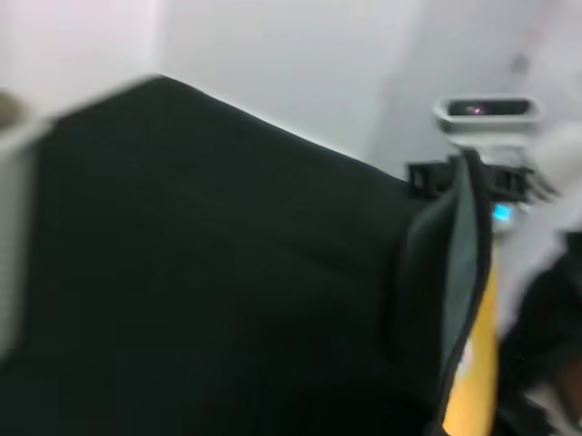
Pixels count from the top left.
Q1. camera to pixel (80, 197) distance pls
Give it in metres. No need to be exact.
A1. 0.68m

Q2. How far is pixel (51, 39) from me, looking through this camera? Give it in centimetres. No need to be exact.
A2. 75cm

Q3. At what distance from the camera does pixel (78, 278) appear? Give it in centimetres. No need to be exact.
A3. 57cm

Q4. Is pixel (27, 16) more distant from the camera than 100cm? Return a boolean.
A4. false

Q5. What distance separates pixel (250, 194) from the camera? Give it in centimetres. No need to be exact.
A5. 81cm

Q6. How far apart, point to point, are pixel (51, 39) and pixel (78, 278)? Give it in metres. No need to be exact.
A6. 0.37m

